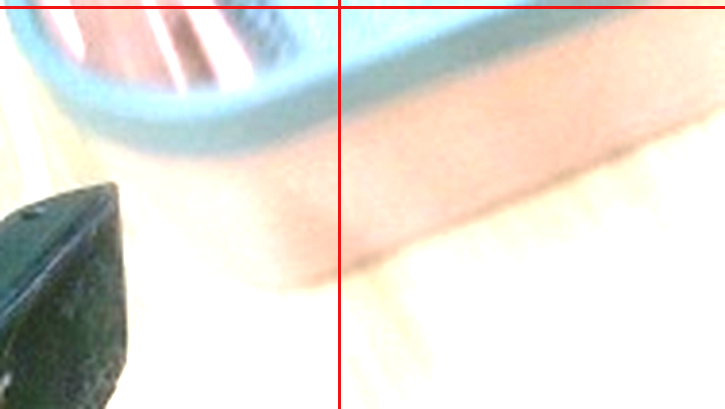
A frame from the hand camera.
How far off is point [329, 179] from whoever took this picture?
~173 millimetres

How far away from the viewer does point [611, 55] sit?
~177 millimetres

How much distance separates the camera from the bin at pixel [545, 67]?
~170 millimetres

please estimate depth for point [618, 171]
~227 millimetres

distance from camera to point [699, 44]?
~190 millimetres

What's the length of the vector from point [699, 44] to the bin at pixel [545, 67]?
~45 millimetres

